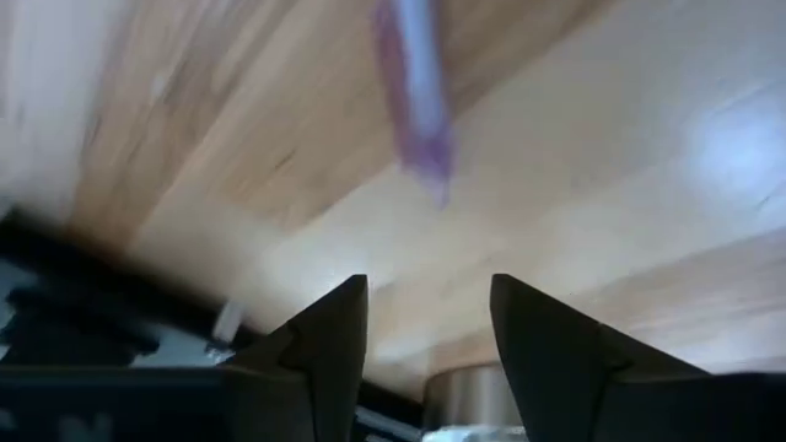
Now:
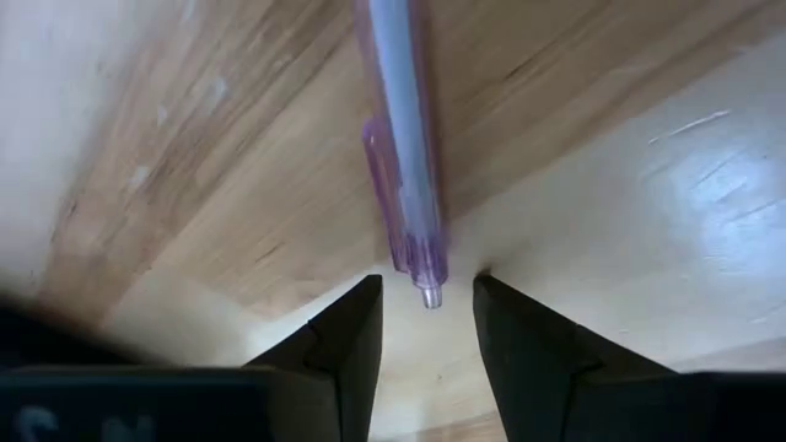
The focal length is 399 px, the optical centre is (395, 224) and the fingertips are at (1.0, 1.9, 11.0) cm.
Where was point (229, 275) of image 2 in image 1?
[247, 187]
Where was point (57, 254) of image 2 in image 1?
[85, 174]
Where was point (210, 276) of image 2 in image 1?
[229, 190]
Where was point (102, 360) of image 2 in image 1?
[131, 286]
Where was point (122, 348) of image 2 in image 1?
[148, 271]
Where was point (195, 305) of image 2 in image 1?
[217, 217]
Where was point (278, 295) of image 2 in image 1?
[296, 206]
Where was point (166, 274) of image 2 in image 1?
[187, 190]
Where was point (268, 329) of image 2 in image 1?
[288, 244]
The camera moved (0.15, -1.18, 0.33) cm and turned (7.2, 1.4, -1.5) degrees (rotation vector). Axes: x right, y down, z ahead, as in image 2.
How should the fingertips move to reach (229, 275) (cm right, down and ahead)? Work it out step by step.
Same point in image 1: (247, 187)
Lens distortion: small
Without the rotation = (247, 187) rotated by (-7.2, -1.4, 1.5) degrees = (237, 233)
Parallax in y = 233 - 275 = -42 px
Pixels from centre = 233 - 224 = 9 px
Depth = (focal length * move down - pixels from centre * move ahead) / parallax = (399 * (-1.18) - 9 * 0.33) / (-42) = (-470.82 - 2.97) / (-42) = -473.79 / (-42) = 11.3 cm
Right of the camera = (x - centre x) * depth / focal length = (229 - 395) * 11.3 / 399 = -4.7 cm
Down from the camera = (y - centre y) * depth / focal length = (275 - 224) * 11.3 / 399 = 1.4 cm
From the fingertips = (right, down, depth) - fingertips = (-4.7, 1.4, 11.3) - (1.0, 1.9, 11.0) = (-5.7, -0.5, 0.3) cm
If I closed now, would that point be between the fingertips? no
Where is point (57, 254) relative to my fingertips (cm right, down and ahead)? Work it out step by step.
Same point in image 1: (85, 174)
Lens distortion: small
Without the rotation = (85, 174) rotated by (-7.2, -1.4, 1.5) degrees = (73, 216)
Parallax in y = 216 - 254 = -38 px
Pixels from centre = 216 - 224 = -8 px
Depth = (focal length * move down - pixels from centre * move ahead) / parallax = (399 * (-1.18) - (-8) * 0.33) / (-38) = (-470.82 - (-2.64)) / (-38) = -468.18 / (-38) = 12.3 cm
Right of the camera: about -10.6 cm
Down from the camera: about 0.9 cm
From the fingertips = (right, down, depth) - fingertips = (-10.6, 0.9, 12.3) - (1.0, 1.9, 11.0) = (-11.6, -1.0, 1.3) cm
If I closed now, would that point be between the fingertips? no
